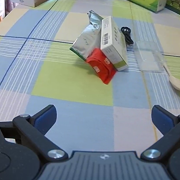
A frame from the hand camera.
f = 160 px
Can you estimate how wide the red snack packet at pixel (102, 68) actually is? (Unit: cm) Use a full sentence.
Width-wise, the red snack packet at pixel (102, 68) comes in at 3.6 centimetres.
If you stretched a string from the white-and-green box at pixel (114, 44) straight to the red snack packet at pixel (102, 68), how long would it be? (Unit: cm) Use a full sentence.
The white-and-green box at pixel (114, 44) and the red snack packet at pixel (102, 68) sit about 5.2 centimetres from each other.
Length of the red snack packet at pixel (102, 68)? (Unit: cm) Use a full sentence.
The real-world length of the red snack packet at pixel (102, 68) comes to approximately 6.7 centimetres.
